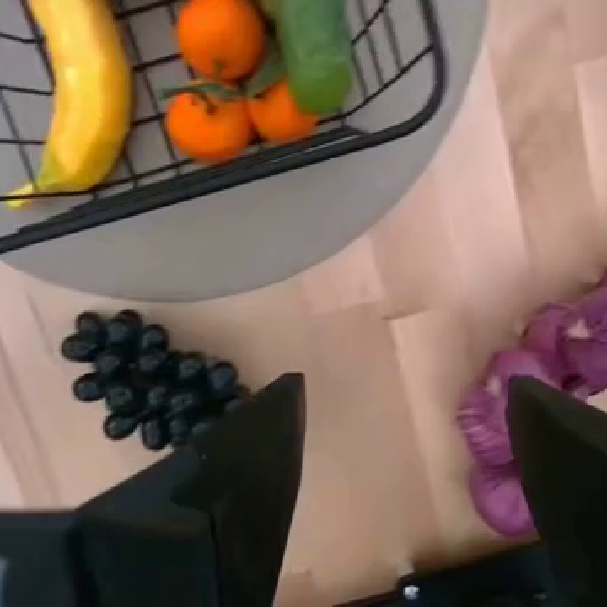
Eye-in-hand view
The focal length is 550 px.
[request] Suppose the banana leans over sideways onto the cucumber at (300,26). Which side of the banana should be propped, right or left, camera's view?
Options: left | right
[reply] right
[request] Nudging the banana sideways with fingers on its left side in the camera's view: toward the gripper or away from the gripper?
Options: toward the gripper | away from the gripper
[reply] toward the gripper
